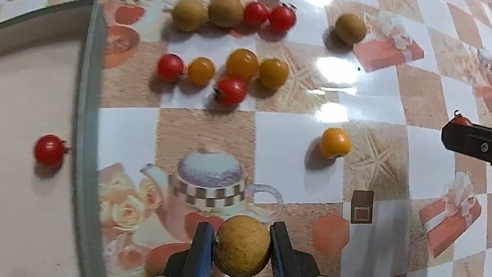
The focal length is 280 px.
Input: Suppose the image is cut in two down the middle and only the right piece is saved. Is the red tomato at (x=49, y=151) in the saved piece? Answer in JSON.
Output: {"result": "no"}
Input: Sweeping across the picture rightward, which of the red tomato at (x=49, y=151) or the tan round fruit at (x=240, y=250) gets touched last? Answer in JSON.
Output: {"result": "the tan round fruit"}
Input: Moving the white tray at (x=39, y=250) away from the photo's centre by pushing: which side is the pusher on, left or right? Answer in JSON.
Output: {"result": "right"}
